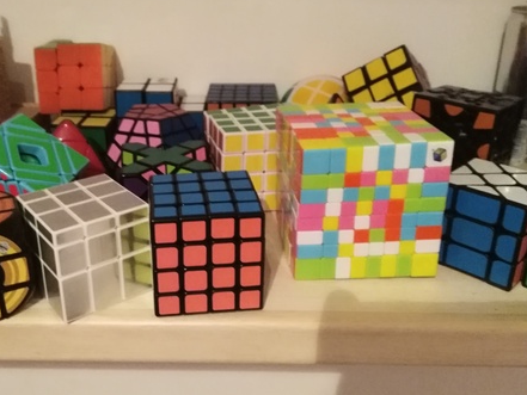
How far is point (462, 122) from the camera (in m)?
0.452
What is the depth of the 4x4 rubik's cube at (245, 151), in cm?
47.5
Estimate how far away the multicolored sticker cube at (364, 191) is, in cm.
38.0
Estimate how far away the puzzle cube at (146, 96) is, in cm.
53.3
